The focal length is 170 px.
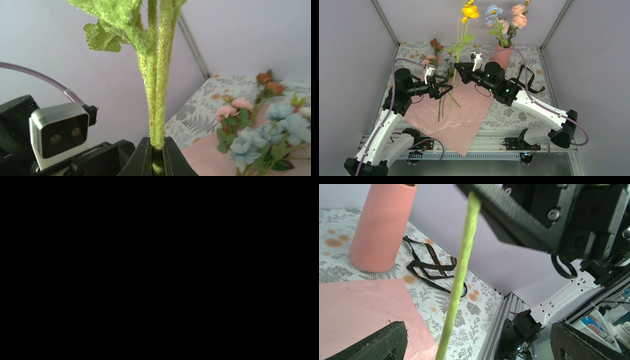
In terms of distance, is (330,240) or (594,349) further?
(330,240)

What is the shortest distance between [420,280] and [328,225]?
13.35 inches

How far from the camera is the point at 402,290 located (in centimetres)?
51.1

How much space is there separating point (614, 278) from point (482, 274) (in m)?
0.565

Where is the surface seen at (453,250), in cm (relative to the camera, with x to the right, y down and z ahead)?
(-11.2, -11.2, 88.7)

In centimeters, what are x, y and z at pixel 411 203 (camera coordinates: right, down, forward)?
(-15.9, -17.1, 41.9)

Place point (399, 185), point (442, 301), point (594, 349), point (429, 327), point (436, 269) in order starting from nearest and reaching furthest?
1. point (594, 349)
2. point (399, 185)
3. point (429, 327)
4. point (442, 301)
5. point (436, 269)

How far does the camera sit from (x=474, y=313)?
23.90 inches

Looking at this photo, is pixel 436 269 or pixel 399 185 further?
pixel 436 269

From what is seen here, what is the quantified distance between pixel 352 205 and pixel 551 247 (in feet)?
2.622

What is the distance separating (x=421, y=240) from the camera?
30.37 inches

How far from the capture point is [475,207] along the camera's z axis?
9.0cm

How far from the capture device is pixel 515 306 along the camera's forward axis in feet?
2.575

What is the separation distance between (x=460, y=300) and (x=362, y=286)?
31.1 centimetres

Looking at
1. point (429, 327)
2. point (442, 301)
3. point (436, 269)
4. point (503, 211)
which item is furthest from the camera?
point (436, 269)

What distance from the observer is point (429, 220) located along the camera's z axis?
2.852 feet

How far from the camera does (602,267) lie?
41.9 cm

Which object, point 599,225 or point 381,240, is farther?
point 381,240

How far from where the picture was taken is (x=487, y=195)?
87mm

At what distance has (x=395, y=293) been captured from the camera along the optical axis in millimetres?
490

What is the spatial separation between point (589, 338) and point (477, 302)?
604mm

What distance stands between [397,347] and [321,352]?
34.8cm

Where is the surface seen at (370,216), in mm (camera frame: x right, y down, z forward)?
(-251, -134, 403)
